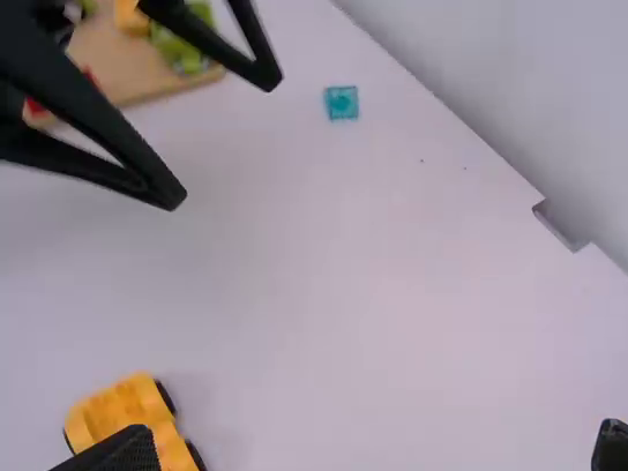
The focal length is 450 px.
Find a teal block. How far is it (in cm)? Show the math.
Location: (342, 104)
Edge pixels: (340, 85), (342, 120)
Apparent span = √((342 − 340)² + (120 − 85)²) = 35 px
Real span ≈ 3.6 cm
Depth = focal length × real span ÷ apparent span = 450 × 3.6 ÷ 35 = 46.3 cm
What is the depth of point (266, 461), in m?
0.308
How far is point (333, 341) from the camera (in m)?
0.362
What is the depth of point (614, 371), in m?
0.391
